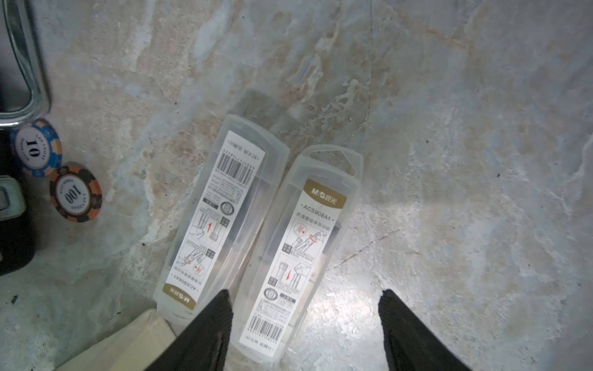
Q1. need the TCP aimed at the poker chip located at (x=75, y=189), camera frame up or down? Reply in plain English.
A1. In the picture, up.

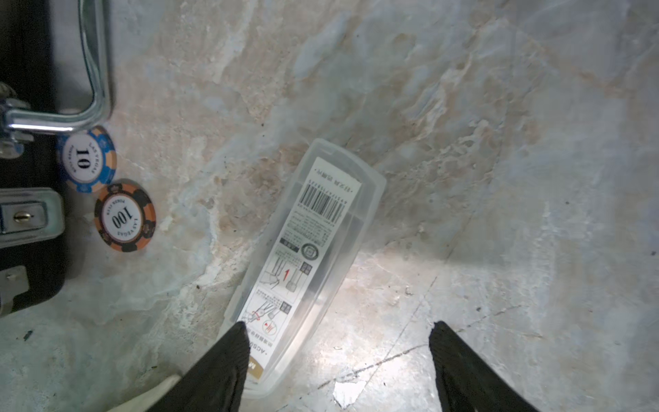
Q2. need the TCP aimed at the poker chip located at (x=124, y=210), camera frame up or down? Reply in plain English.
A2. In the picture, up.

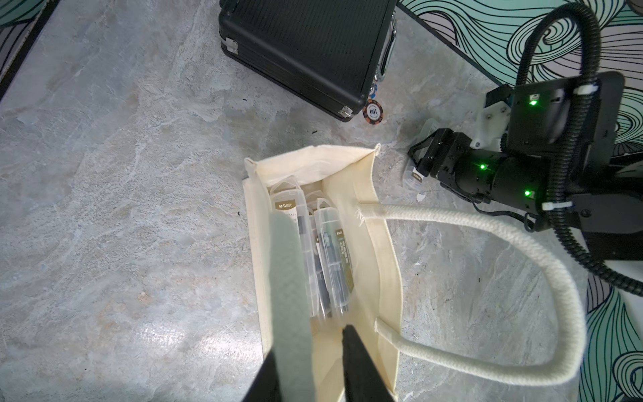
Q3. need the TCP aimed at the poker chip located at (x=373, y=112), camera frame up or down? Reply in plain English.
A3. In the picture, up.

